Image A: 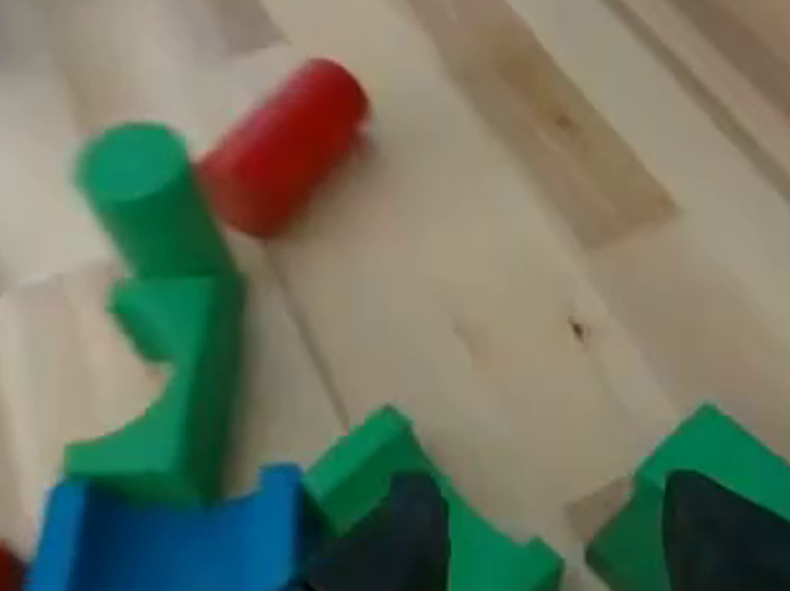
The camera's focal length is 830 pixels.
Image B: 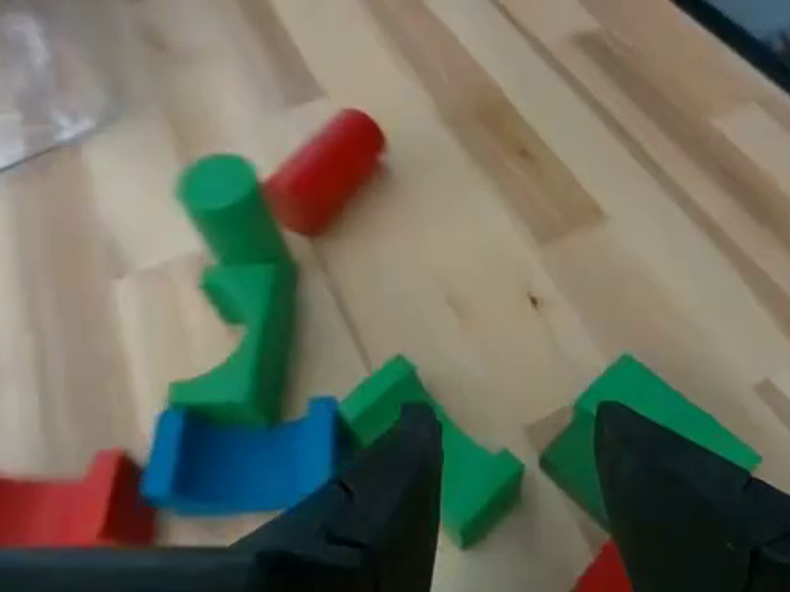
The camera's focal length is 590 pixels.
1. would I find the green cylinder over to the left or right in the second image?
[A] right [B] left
[B] left
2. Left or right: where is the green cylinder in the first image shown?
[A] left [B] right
[A] left
